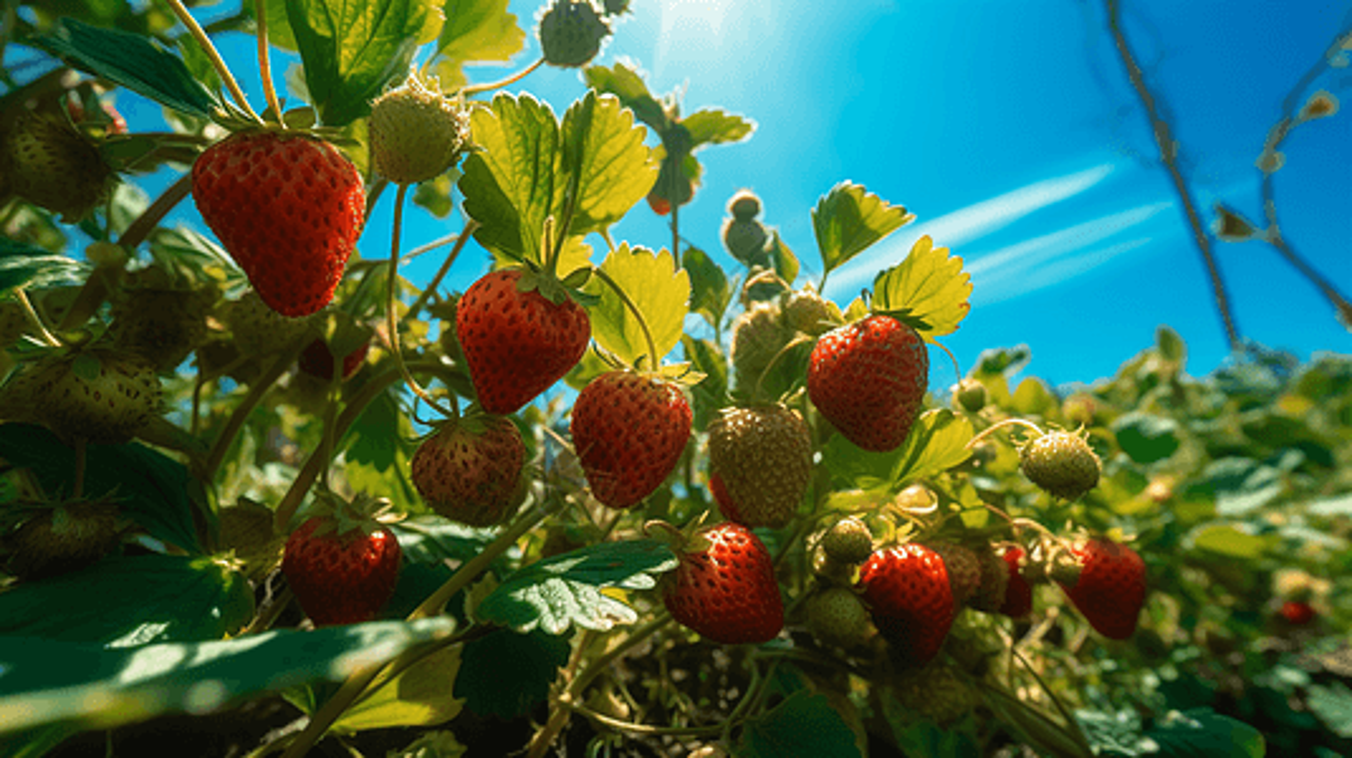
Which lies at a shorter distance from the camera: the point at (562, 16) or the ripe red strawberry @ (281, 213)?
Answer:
the ripe red strawberry @ (281, 213)
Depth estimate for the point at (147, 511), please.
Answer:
18.3 centimeters
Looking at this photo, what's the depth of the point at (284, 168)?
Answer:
15.2 centimeters
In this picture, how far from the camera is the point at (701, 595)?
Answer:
17.6 centimeters
